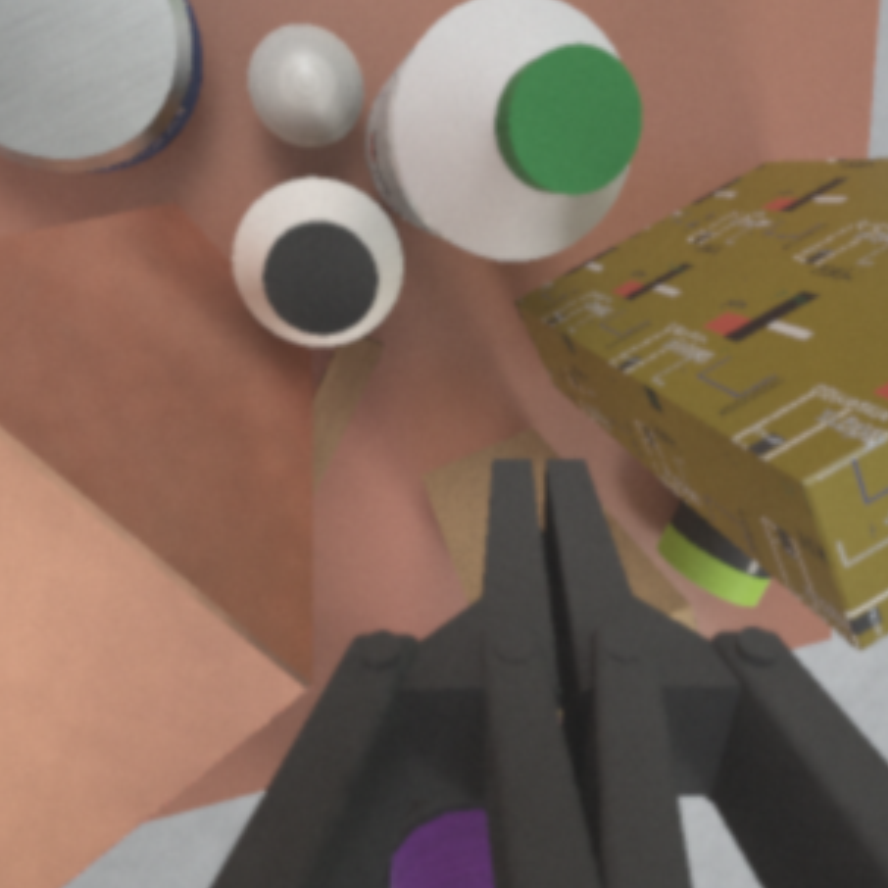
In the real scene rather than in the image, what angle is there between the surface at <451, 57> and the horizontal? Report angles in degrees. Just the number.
54

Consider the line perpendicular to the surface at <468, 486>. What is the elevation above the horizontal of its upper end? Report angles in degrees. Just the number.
0

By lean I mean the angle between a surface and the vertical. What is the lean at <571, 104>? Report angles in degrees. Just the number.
90

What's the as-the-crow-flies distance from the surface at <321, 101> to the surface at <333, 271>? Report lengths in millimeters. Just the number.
85

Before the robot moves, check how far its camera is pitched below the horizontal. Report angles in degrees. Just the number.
66

